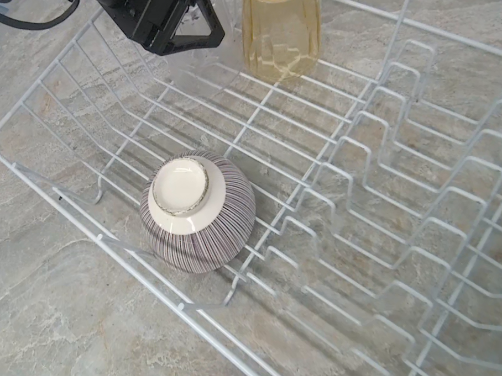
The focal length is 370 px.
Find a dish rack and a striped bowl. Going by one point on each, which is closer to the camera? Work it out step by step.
Dish rack: at (467, 120), depth ≈ 35.4 cm
Striped bowl: at (199, 200), depth ≈ 29.9 cm
Depths: 29.9 < 35.4
Closer: striped bowl
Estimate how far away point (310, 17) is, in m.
0.350
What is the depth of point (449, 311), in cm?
29.2
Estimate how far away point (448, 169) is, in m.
0.344
